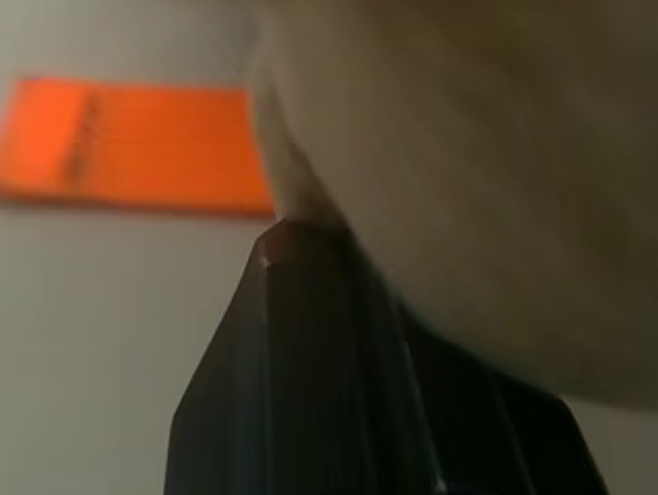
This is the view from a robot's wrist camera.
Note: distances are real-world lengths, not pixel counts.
A straight line from the spot at 340,330 to the spot at 443,458 would be 1.3 centimetres long.
The depth of the spot at 443,458 is 6.0 centimetres.
The camera is separated from the spot at 491,377 by 6.5 centimetres.
Measured in 3D, the distance from the spot at 483,328 to the spot at 193,390 is 2.6 centimetres.
